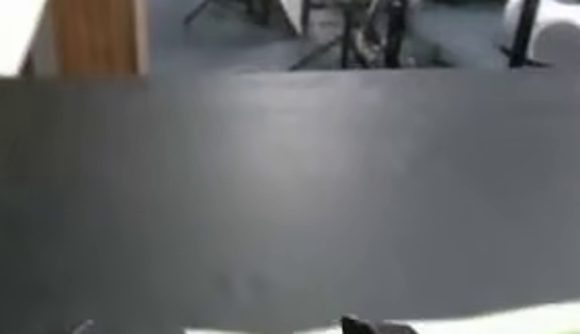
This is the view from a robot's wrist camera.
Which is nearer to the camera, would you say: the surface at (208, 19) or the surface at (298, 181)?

It's the surface at (298, 181).

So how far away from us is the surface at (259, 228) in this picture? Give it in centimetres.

Its depth is about 38.7 cm.

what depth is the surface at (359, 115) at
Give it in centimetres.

53.1 cm or so.

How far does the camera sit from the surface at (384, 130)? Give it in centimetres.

Around 51.2 cm.

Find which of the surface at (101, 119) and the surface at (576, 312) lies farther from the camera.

The surface at (101, 119).

